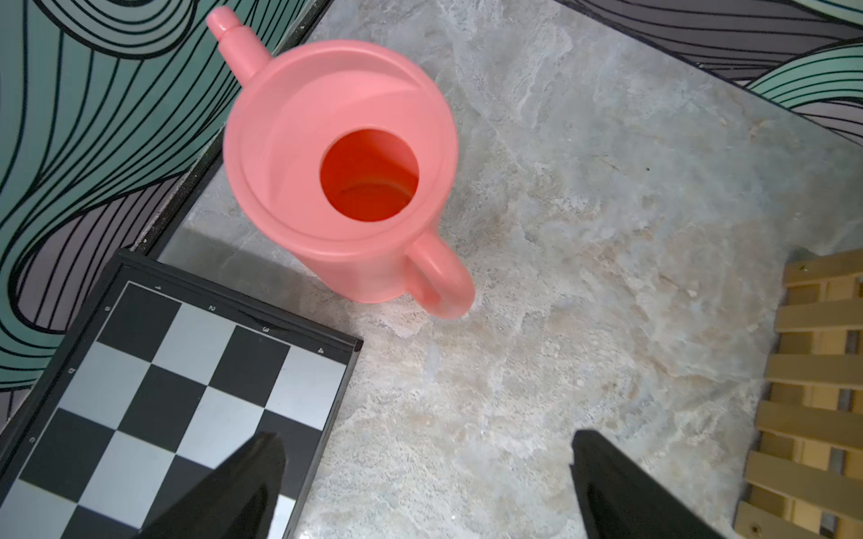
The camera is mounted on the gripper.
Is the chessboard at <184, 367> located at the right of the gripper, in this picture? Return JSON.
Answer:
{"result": false}
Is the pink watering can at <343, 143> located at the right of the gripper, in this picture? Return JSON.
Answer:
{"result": false}
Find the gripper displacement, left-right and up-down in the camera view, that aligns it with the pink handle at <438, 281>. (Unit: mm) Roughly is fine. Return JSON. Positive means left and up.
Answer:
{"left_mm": -6, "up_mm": 24}
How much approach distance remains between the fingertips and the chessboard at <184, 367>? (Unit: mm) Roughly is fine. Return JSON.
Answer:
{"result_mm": 71}
